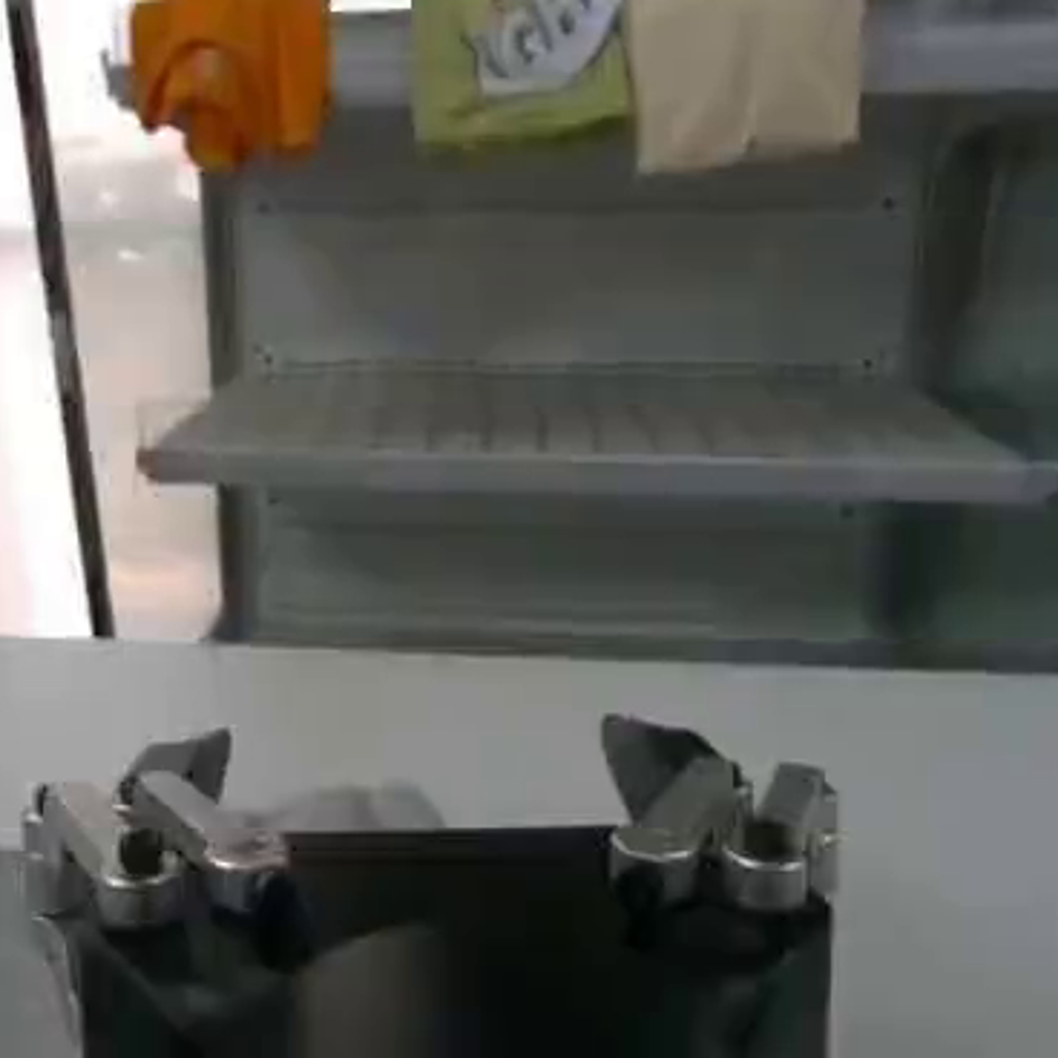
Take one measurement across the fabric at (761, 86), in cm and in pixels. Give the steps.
Physical size ~ 19.1 cm
Endpoints: (633, 86), (861, 86)
Apparent size = 861 - 633 = 228 px
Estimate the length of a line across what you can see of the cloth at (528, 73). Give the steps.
Physical size ~ 18.1 cm
Endpoints: (415, 73), (625, 73)
Apparent size = 625 - 415 = 210 px
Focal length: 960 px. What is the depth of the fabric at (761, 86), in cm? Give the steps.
Depth = focal length * physical size / apparent size = 960 * 19.1 / 228 = 80.4 cm
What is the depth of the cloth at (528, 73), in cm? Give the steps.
Depth = focal length * physical size / apparent size = 960 * 18.1 / 210 = 82.7 cm
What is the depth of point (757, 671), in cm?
42.3
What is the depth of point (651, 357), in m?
1.27
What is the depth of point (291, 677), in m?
0.42
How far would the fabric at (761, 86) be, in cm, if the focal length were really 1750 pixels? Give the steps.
Depth = focal length * physical size / apparent size = 1750 * 19.1 / 228 = 146.6 cm
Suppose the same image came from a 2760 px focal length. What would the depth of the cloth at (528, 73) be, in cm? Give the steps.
Depth = focal length * physical size / apparent size = 2760 * 18.1 / 210 = 237.9 cm
